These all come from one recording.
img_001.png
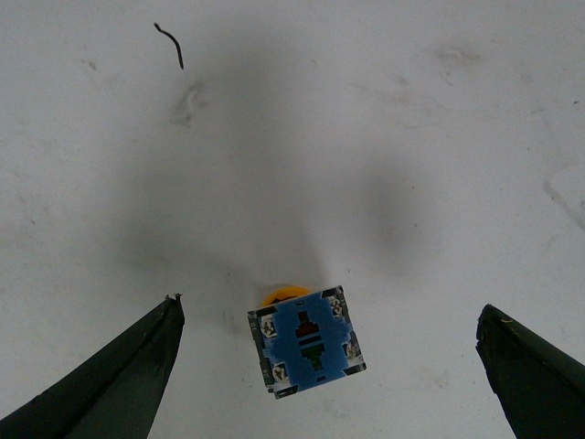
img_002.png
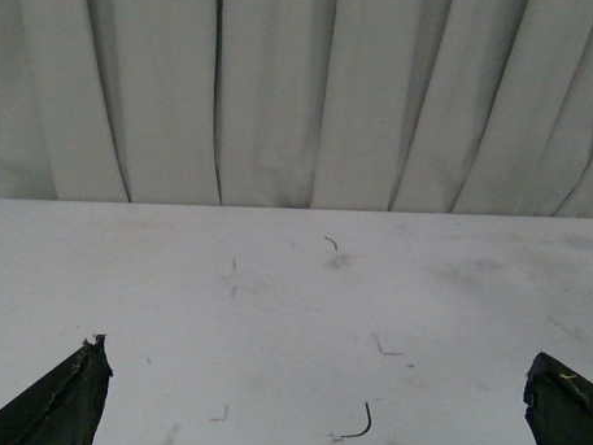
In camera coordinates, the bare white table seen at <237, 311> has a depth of 51.0 cm.
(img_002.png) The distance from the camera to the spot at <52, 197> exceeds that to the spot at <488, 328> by 16.5 cm.
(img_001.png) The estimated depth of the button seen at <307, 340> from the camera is 12.1 cm.
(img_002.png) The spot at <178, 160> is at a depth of 64.8 cm.
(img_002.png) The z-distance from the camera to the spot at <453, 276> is 59.3 cm.
